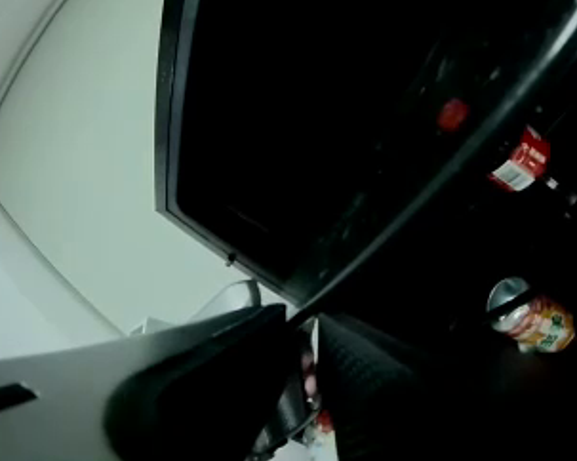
How far does the camera sit from the can at pixel [534, 320]? In metres, please.
0.250
Does the camera see the surface at [168, 10] at a greater distance than the surface at [117, 63]?
No
Along the viewing direction, how far away is the surface at [138, 42]? In metres, please.
0.947
Give me the depth of the surface at [128, 61]. In metres, please.
0.957
